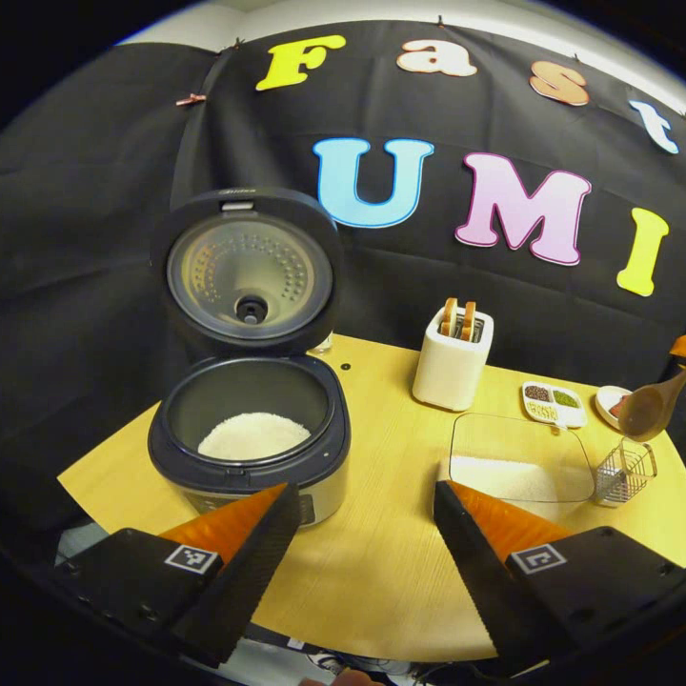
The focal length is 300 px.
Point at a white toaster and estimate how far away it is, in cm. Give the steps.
Pixel: (453, 356)
Edge pixels: (421, 348), (484, 366)
Apparent size = sqrt((484 - 421)^2 + (366 - 348)^2) = 66 px
Physical size ≈ 11.9 cm
Depth = focal length * physical size / apparent size = 300 * 11.9 / 66 = 54.1 cm
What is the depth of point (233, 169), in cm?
72.9
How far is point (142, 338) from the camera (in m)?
0.804
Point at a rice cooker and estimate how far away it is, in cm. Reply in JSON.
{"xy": [249, 447], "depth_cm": 36.5}
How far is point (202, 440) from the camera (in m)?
0.353
